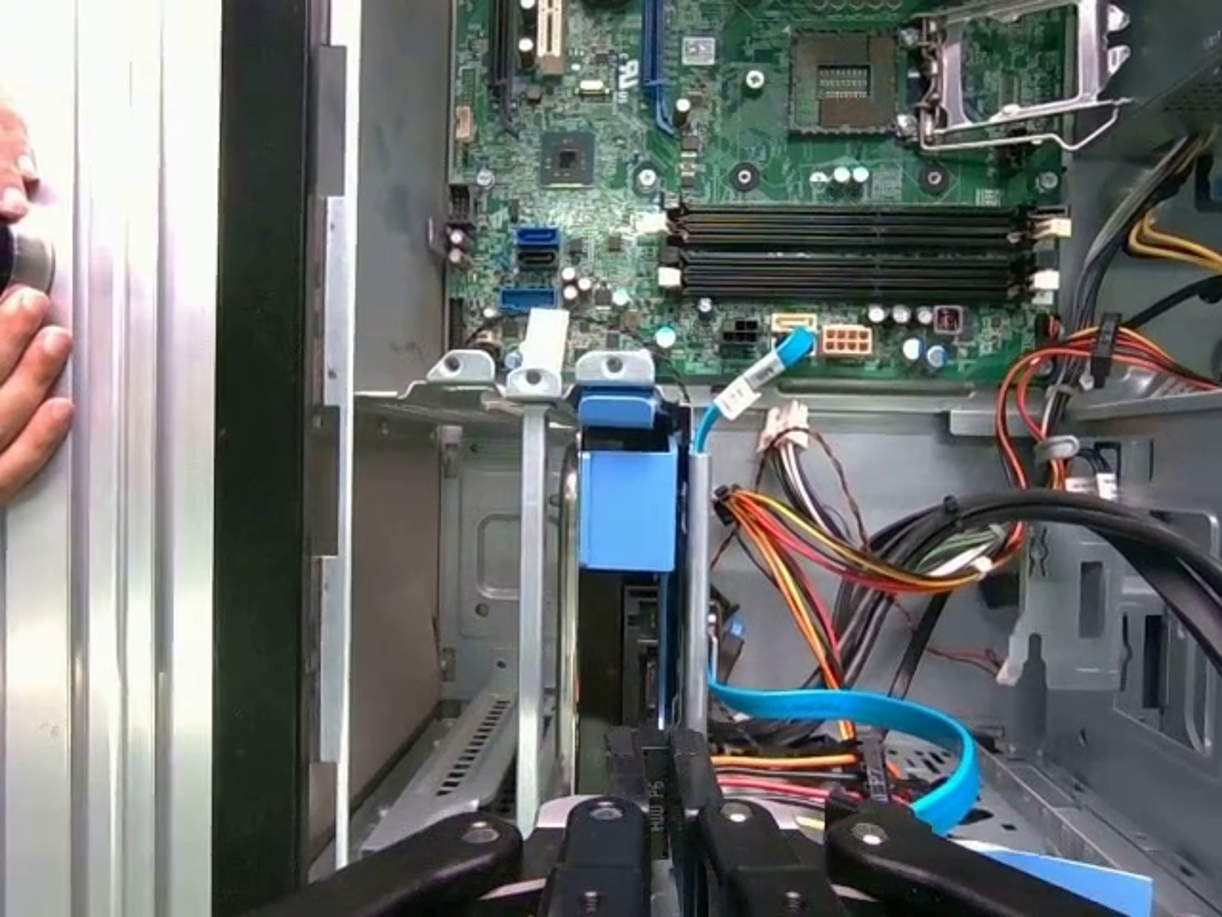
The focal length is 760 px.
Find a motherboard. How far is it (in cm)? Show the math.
Position in the image: (701, 176)
Edge pixels: (449, 191), (1060, 191)
Span in the image = 1060 - 449 = 611 px
Real span ≈ 24.7 cm
Distance from the camera = focal length · real span / span in the image = 760 · 24.7 / 611 = 30.7 cm
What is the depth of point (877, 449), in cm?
31.6
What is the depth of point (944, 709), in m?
0.321
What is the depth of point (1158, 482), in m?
0.241
